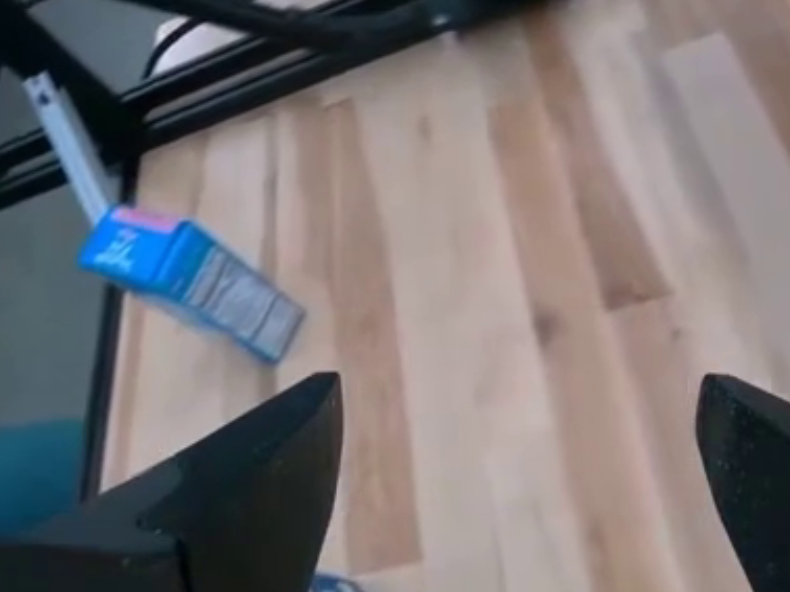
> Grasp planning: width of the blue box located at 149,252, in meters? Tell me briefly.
Side to side, the width of the blue box located at 149,252 is about 0.048 m.
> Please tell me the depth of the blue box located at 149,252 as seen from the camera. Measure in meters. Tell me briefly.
The z-distance from the camera to the blue box located at 149,252 is 0.373 m.
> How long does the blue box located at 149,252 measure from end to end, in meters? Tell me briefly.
At its longest, the blue box located at 149,252 measures roughly 0.140 m.
